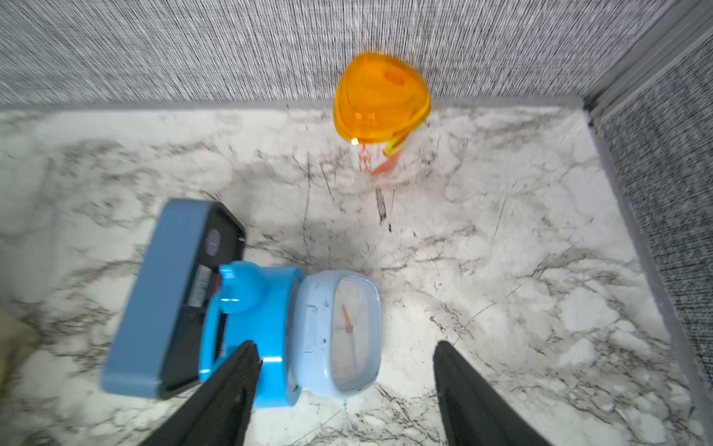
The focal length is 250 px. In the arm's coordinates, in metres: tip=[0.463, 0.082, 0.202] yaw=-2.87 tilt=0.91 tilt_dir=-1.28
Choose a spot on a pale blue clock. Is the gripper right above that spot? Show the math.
Pale blue clock: at (335, 327)
Going straight down, the gripper lands at: (355, 352)
Offset right in the image ≈ -0.015 m
Offset up in the image ≈ 0.017 m
Image right, in the arm's axes = (cos(yaw), sin(yaw)) = (cos(-2.87), sin(-2.87)) = (-0.963, -0.268)
Image up, in the arm's axes = (-sin(yaw), cos(yaw)) = (0.268, -0.963)
Move = offset right * image right + offset up * image up = -0.015 * (-0.963, -0.268) + 0.017 * (0.268, -0.963) = (0.019, -0.012) m
Target = tip + move = (0.463, 0.082) + (0.019, -0.012) = (0.482, 0.070) m
Length of the move = sqrt(0.019^2 + (-0.012)^2) = 0.022 m
Lined up (within 0.02 m)? 0.022 >= 0.02, so no
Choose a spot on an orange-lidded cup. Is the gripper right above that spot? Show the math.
Orange-lidded cup: at (380, 101)
Going straight down, the gripper lands at: (355, 352)
Offset right in the image ≈ 0.027 m
Offset up in the image ≈ 0.203 m
Image right, in the arm's axes = (cos(yaw), sin(yaw)) = (cos(-2.87), sin(-2.87)) = (-0.963, -0.268)
Image up, in the arm's axes = (-sin(yaw), cos(yaw)) = (0.268, -0.963)
Move = offset right * image right + offset up * image up = 0.027 * (-0.963, -0.268) + 0.203 * (0.268, -0.963) = (0.028, -0.203) m
Target = tip + move = (0.463, 0.082) + (0.028, -0.203) = (0.491, -0.121) m
Length of the move = sqrt(0.028^2 + (-0.203)^2) = 0.205 m
Lined up (within 0.02 m)? 0.205 >= 0.02, so no
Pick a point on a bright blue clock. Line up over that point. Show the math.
Bright blue clock: at (255, 304)
Going straight down, the gripper lands at: (355, 352)
Offset right in the image ≈ -0.072 m
Offset up in the image ≈ 0.029 m
Image right, in the arm's axes = (cos(yaw), sin(yaw)) = (cos(-2.87), sin(-2.87)) = (-0.963, -0.268)
Image up, in the arm's axes = (-sin(yaw), cos(yaw)) = (0.268, -0.963)
Move = offset right * image right + offset up * image up = -0.072 * (-0.963, -0.268) + 0.029 * (0.268, -0.963) = (0.077, -0.009) m
Target = tip + move = (0.463, 0.082) + (0.077, -0.009) = (0.540, 0.073) m
Length of the move = sqrt(0.077^2 + (-0.009)^2) = 0.078 m
Lined up before moving (within 0.02 m)? 0.078 >= 0.02, so no
